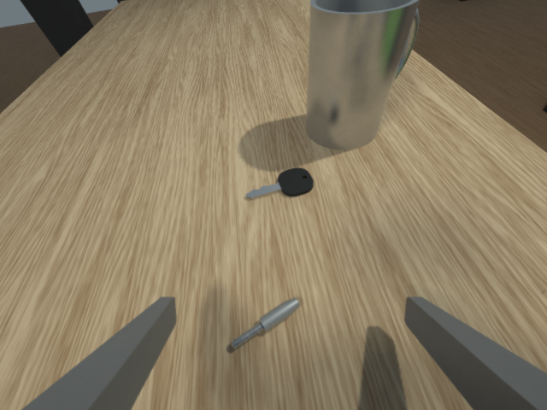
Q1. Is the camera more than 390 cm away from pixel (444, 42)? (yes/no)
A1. No.

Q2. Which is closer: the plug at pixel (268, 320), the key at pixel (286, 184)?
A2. the plug

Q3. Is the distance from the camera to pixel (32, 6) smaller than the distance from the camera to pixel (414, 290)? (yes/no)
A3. No.

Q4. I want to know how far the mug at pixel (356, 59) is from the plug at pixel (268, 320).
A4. About 16.3 cm.

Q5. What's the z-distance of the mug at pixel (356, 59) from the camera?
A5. About 14.9 cm.

